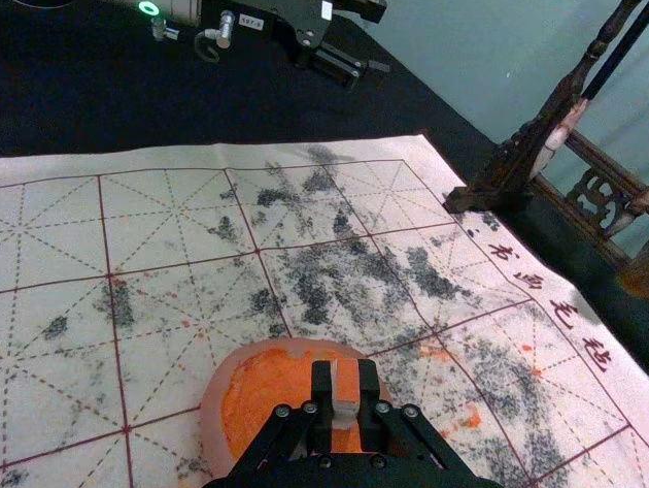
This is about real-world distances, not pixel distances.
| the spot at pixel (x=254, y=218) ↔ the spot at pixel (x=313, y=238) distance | 5.0 centimeters |
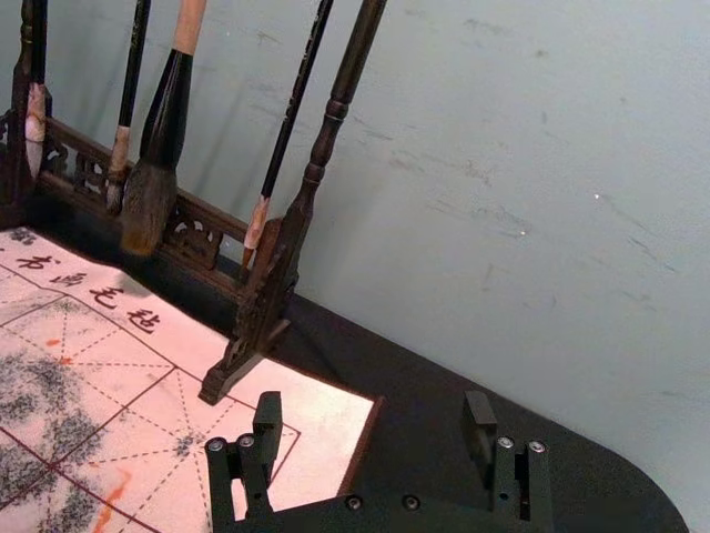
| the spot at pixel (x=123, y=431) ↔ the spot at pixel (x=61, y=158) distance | 26.8 centimeters |
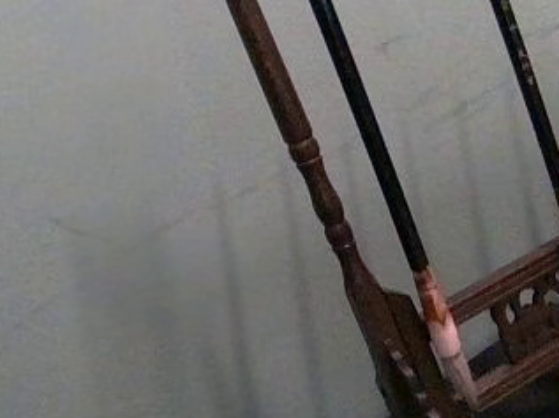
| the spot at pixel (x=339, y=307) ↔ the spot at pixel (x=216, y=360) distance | 7.7 centimeters |
